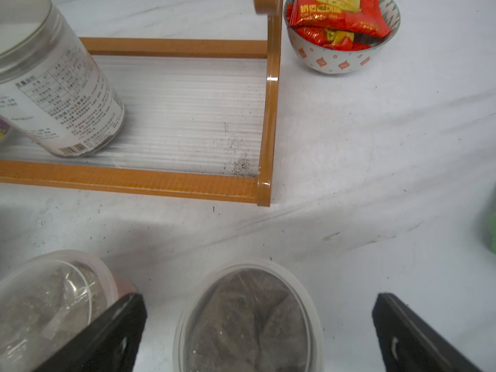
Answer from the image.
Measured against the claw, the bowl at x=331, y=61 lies right.
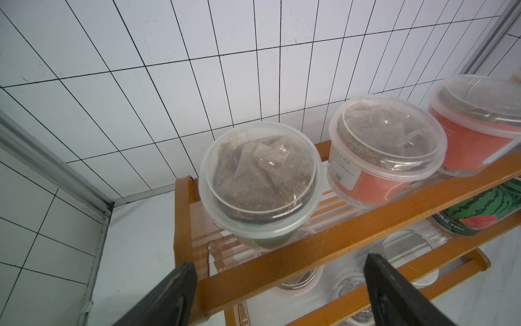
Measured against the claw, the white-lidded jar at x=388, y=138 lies right.
